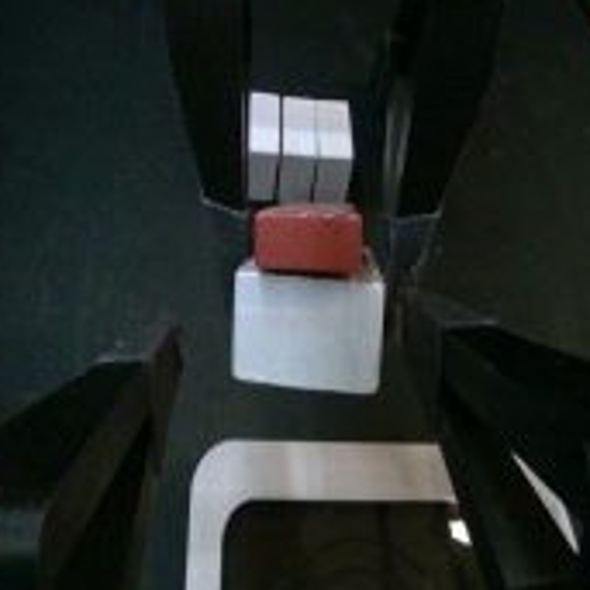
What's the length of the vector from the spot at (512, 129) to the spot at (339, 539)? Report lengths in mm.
265 mm.

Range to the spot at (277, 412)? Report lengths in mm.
287 mm.

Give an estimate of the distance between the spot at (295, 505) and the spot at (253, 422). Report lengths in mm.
46 mm.

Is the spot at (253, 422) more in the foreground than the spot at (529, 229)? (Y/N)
Y.

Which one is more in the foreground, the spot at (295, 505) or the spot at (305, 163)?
The spot at (295, 505).

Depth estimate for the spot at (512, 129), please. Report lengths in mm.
391 mm.

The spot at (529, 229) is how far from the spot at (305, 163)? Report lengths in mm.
151 mm.

